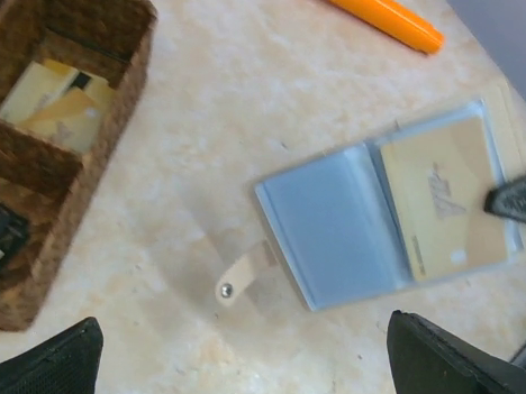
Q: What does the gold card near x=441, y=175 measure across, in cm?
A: Approximately 5.2 cm.
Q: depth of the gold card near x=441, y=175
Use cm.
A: Approximately 26.7 cm.
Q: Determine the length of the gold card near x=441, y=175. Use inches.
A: Approximately 3.2 in.
